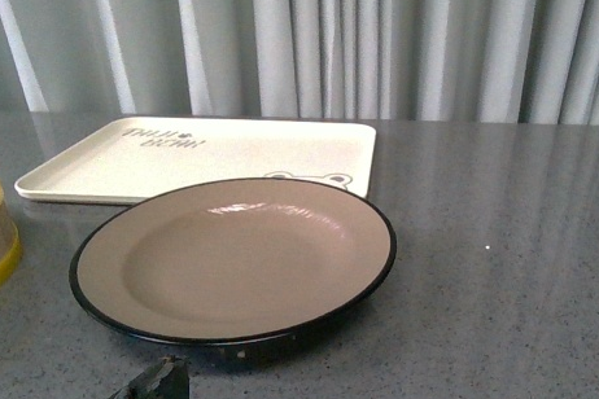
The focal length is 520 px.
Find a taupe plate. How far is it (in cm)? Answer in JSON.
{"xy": [234, 261], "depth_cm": 40.3}
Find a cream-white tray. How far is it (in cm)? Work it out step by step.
Position in the image: (135, 158)
Edges: (49, 159), (371, 159)
Span in the image = 371 − 49 = 322 px
Real span ≈ 38.4 cm
Depth = focal length × real span ÷ span in the image = 520 × 38.4 ÷ 322 = 62.0 cm
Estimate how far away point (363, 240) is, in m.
0.390
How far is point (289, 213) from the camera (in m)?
0.449
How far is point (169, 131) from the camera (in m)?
0.740
